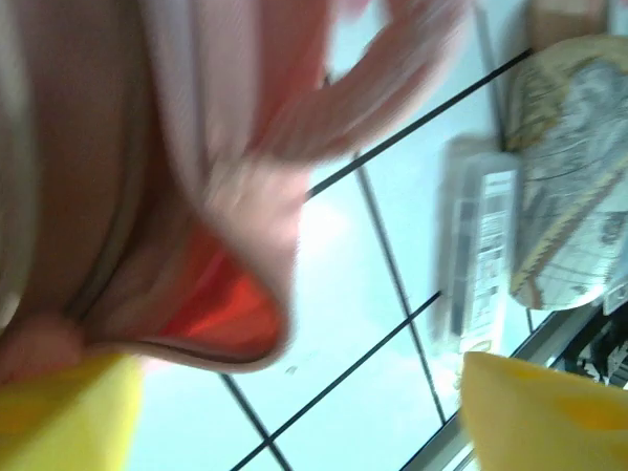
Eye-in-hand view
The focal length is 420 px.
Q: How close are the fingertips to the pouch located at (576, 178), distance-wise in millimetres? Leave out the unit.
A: 203
